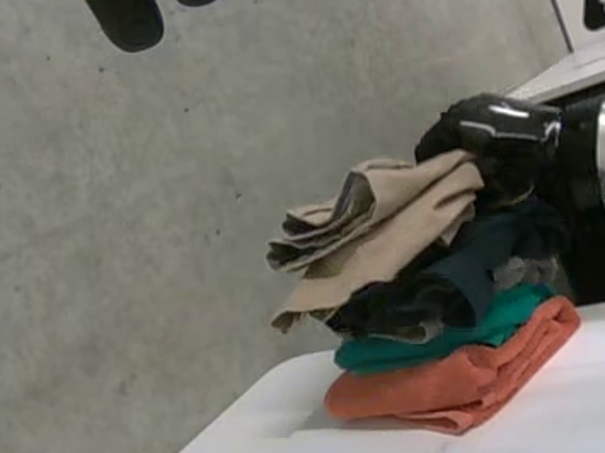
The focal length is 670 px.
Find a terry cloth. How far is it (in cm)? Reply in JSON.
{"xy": [450, 288], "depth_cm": 54.7}
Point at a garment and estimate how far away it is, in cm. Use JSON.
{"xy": [450, 394], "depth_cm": 58.1}
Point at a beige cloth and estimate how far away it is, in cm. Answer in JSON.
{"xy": [379, 252], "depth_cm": 55.9}
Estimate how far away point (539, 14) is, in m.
2.46
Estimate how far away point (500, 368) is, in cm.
60.1
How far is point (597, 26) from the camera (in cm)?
240.8
